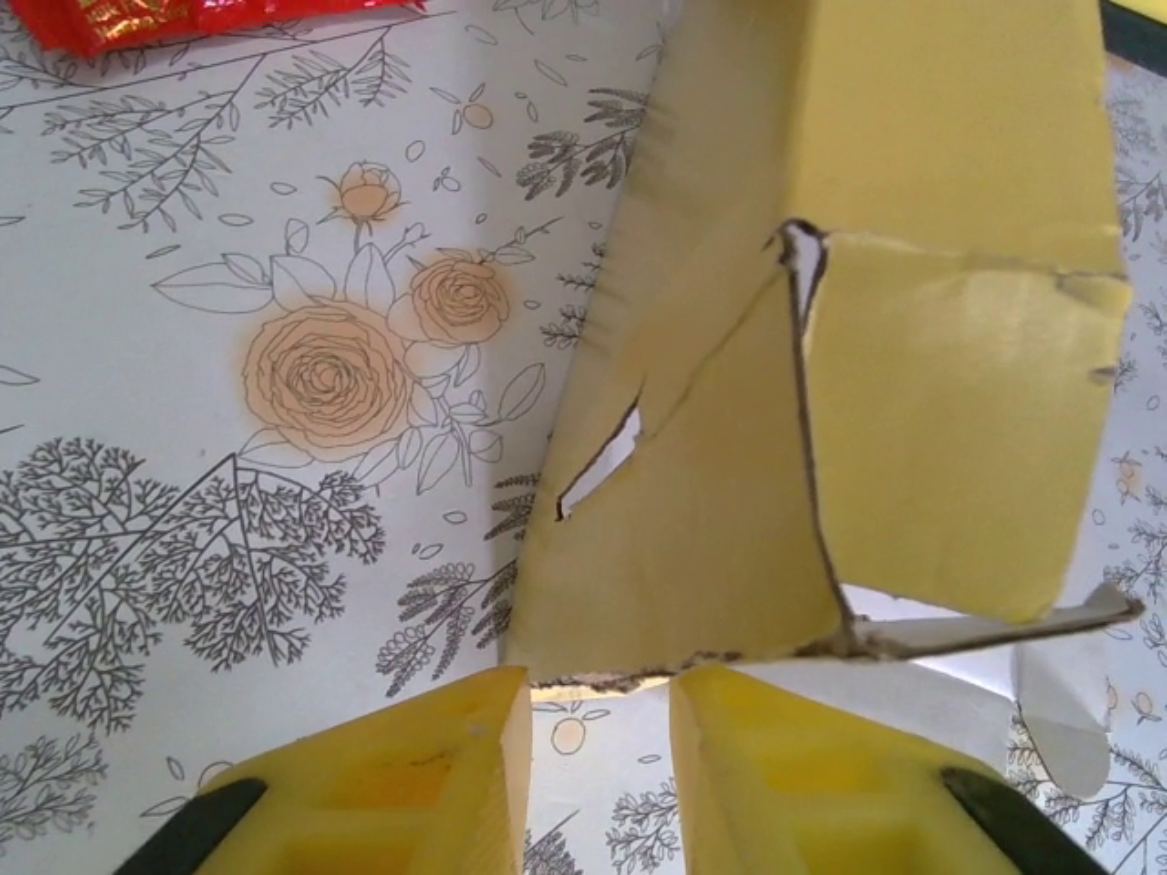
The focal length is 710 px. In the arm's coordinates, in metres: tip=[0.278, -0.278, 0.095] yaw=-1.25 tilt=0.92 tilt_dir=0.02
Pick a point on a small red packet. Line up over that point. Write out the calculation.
Small red packet: pixel (86, 28)
Going straight down, the gripper lands at: (603, 698)
Error right in the image ≈ -0.107 m
Error up in the image ≈ 0.153 m
Image right, in the arm's axes = (cos(yaw), sin(yaw)) = (cos(-1.25), sin(-1.25)) = (0.315, -0.949)
Image up, in the arm's axes = (-sin(yaw), cos(yaw)) = (0.949, 0.315)
Move = error right · image right + error up · image up = -0.107 · (0.315, -0.949) + 0.153 · (0.949, 0.315) = (0.111, 0.150) m
New position = tip + move = (0.278, -0.278) + (0.111, 0.150) = (0.389, -0.128) m
Distance to move = √(0.111² + 0.150²) = 0.187 m
Already lined up (within 0.02 m)? 0.187 ≥ 0.02, so no
